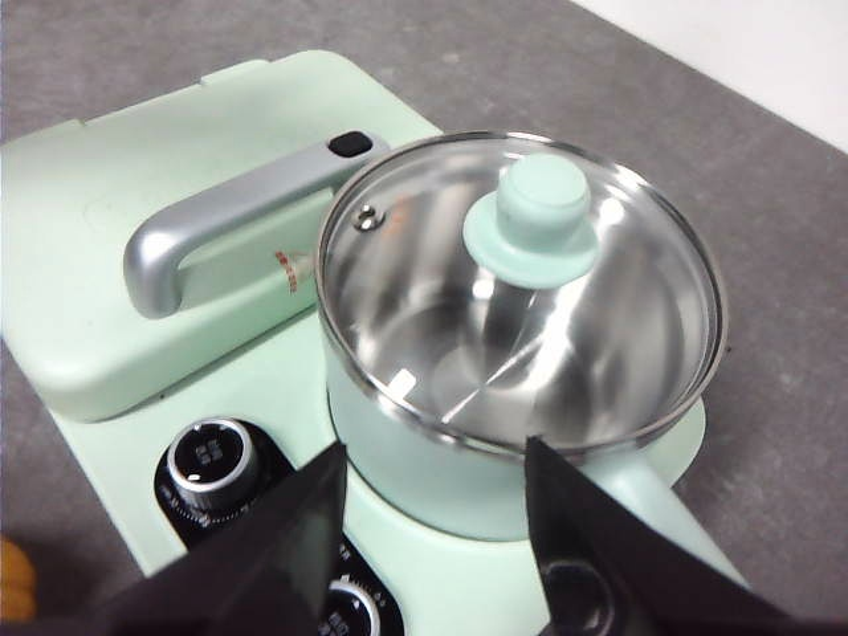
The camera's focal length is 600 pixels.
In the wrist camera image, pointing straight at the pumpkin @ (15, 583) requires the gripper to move down.
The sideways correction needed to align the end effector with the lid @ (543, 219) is 3.5 centimetres right.
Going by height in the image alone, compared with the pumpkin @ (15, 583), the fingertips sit higher.
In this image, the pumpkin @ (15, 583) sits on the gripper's left.
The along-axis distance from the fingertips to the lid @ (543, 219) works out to 8.7 centimetres.
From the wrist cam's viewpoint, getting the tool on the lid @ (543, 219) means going up.
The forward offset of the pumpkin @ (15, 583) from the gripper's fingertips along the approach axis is 8.3 centimetres.
